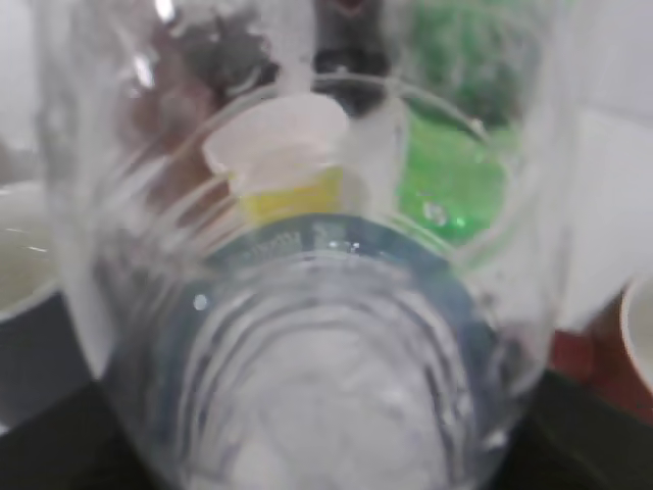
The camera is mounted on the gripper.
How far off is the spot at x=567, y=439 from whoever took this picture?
6.4 centimetres
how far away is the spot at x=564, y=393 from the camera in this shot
7.7 centimetres
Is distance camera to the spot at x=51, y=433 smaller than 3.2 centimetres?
no
